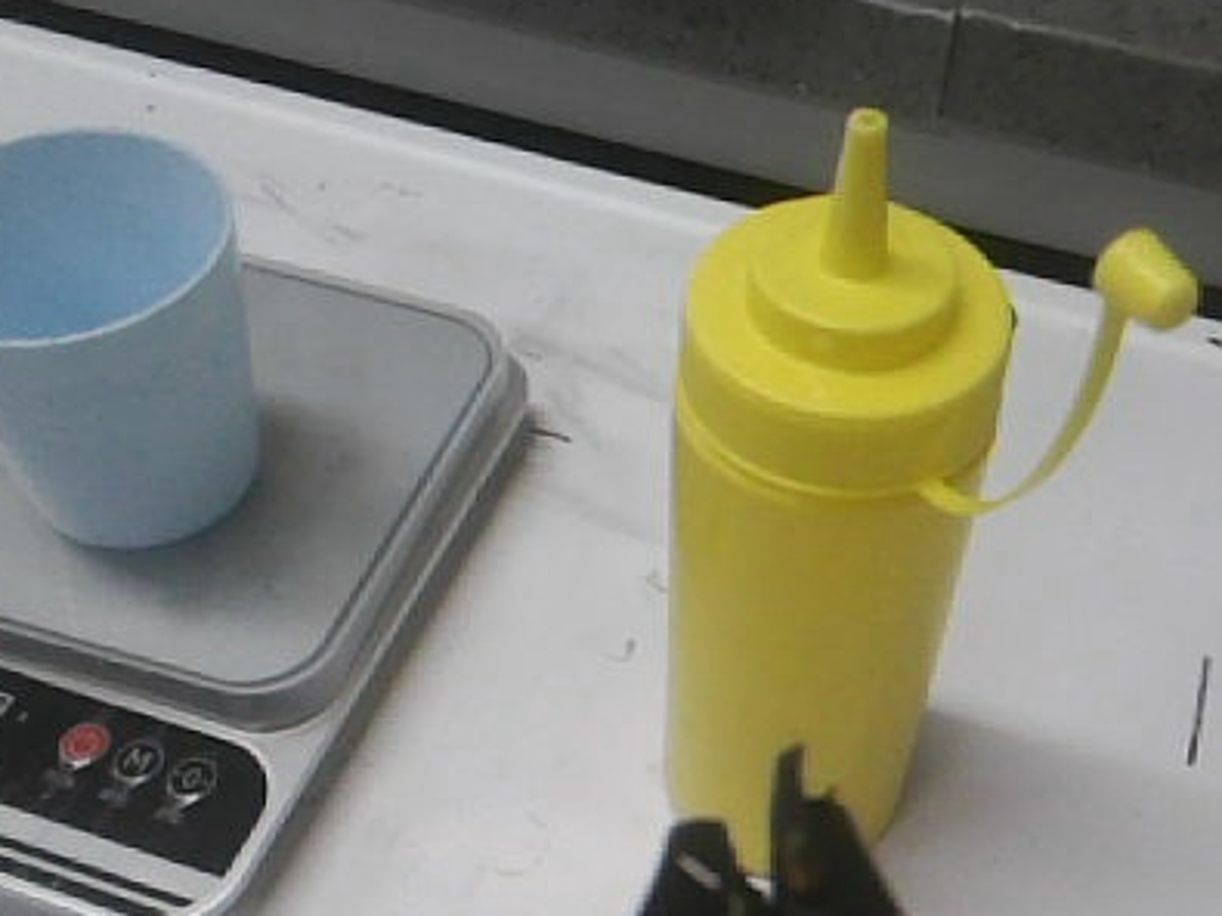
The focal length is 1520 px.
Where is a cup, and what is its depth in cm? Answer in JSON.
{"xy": [60, 270], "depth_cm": 36.7}
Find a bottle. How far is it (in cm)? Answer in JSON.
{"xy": [846, 320], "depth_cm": 25.2}
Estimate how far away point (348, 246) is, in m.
0.527
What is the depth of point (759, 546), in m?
0.274
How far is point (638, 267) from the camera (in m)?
0.530
